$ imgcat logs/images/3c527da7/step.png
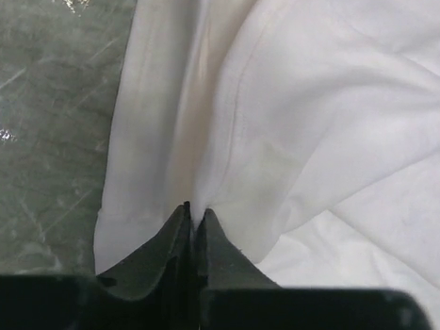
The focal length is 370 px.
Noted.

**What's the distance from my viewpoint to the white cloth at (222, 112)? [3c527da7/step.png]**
18.6 centimeters

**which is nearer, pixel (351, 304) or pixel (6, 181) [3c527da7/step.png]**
pixel (351, 304)

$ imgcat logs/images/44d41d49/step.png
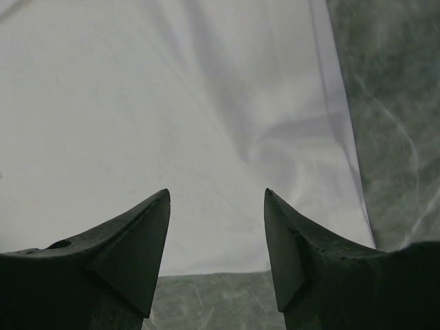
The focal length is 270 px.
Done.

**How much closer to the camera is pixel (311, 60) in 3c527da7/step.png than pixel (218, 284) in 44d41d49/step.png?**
8.9 centimeters

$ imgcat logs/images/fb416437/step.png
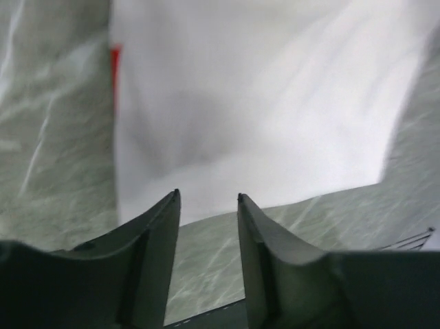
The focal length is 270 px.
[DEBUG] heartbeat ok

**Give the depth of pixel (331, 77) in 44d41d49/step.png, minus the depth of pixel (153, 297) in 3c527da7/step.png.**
12.8 centimeters

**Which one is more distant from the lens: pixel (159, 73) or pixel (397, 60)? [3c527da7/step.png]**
pixel (397, 60)

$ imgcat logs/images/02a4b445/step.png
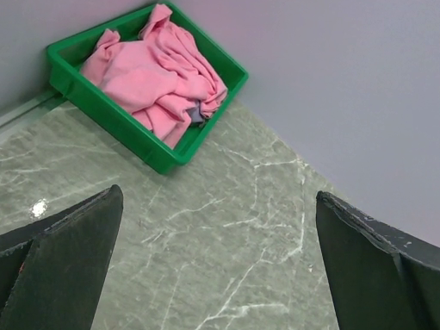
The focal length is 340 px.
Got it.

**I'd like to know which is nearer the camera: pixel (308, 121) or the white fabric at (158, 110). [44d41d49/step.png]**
pixel (308, 121)

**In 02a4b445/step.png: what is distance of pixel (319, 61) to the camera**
69.7 centimeters

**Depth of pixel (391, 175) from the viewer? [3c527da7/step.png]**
26.9 centimeters

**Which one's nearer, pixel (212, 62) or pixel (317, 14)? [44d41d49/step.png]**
pixel (317, 14)

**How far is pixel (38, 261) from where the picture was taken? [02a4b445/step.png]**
8.8 centimeters

